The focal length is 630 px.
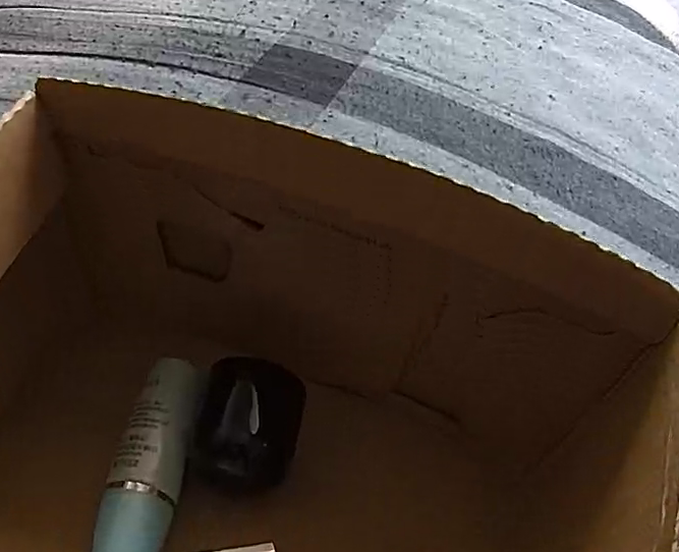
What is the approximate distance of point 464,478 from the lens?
236 millimetres

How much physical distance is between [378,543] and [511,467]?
6.6 centimetres

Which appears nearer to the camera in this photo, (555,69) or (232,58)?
(232,58)

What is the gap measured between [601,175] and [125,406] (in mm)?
313

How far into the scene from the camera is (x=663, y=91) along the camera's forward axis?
46.5 centimetres

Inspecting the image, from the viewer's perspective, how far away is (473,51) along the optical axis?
0.435 metres

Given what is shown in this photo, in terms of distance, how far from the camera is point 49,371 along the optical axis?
9.19 inches

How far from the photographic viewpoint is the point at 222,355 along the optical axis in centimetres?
25.2

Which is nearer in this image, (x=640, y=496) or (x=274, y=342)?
(x=640, y=496)

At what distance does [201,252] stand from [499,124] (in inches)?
9.30

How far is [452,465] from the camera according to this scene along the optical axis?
0.238m

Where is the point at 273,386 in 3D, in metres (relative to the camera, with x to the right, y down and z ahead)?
(-0.023, 0.038, 0.216)

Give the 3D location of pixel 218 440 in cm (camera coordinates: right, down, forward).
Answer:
(-4.1, 5.6, 20.5)

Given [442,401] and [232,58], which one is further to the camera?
[232,58]

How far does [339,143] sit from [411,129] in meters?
0.197

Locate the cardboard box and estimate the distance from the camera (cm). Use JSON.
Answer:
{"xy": [394, 211], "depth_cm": 18.4}

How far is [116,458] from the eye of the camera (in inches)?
7.94

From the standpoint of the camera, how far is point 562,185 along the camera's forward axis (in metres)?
0.359
